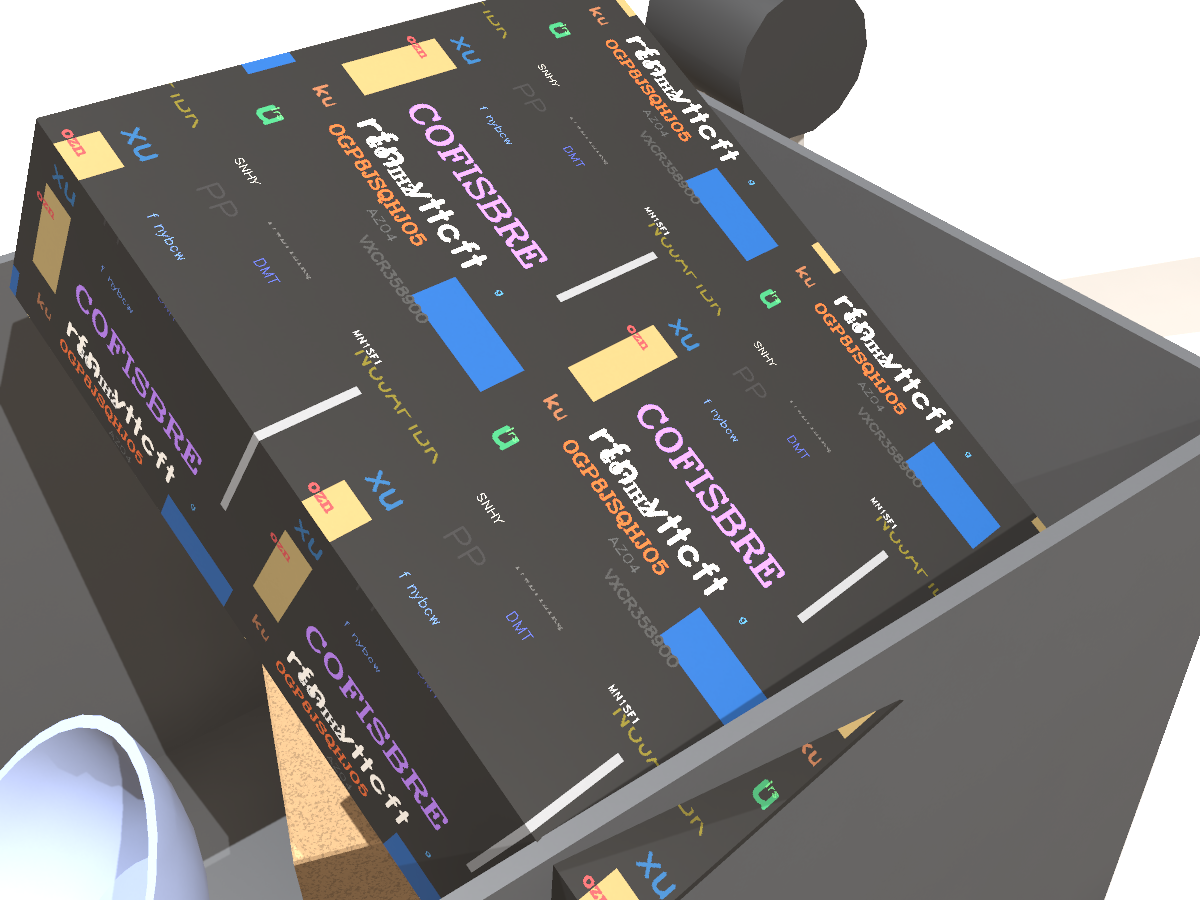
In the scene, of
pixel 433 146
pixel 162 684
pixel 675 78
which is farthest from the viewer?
pixel 162 684

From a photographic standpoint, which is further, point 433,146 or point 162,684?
point 162,684

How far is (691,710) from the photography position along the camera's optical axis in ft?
0.874

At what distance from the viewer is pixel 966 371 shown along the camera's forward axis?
0.413m

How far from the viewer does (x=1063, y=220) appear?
835 millimetres

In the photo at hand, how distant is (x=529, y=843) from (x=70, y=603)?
281 mm

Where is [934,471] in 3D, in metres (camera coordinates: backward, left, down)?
(-0.326, -0.078, 0.005)

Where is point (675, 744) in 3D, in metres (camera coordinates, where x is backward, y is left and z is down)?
(-0.261, -0.014, 0.055)

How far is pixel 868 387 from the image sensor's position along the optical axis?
12.99 inches

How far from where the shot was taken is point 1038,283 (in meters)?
0.376

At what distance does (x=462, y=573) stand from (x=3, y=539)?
24.4 centimetres

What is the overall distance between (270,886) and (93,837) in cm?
15.6

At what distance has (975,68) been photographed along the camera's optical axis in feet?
3.301

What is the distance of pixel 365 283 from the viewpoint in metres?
0.282

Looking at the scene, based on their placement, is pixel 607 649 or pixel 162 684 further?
pixel 162 684

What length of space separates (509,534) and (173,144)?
0.103 meters

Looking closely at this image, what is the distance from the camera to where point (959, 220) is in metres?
0.838

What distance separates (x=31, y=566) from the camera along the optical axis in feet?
1.483

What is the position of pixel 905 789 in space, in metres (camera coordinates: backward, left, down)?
(-0.315, -0.069, 0.077)

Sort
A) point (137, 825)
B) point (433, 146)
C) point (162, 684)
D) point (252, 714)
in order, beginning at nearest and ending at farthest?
1. point (433, 146)
2. point (137, 825)
3. point (162, 684)
4. point (252, 714)

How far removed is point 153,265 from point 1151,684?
28.1cm

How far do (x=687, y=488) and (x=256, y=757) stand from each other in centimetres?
30.0
